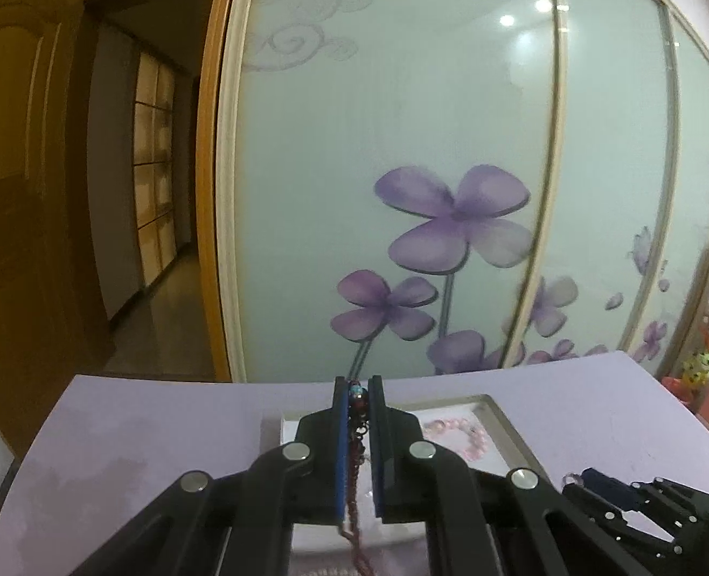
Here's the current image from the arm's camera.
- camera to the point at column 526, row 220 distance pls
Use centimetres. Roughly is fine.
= 80
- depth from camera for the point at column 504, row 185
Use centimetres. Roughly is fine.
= 75
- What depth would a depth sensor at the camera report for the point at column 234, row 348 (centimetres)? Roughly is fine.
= 78
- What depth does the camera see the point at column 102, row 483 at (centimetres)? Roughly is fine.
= 25
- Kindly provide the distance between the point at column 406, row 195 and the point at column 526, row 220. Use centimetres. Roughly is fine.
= 36
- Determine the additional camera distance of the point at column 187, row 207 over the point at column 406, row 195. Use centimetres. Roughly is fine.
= 250
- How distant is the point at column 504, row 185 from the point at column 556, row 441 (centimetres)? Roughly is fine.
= 62
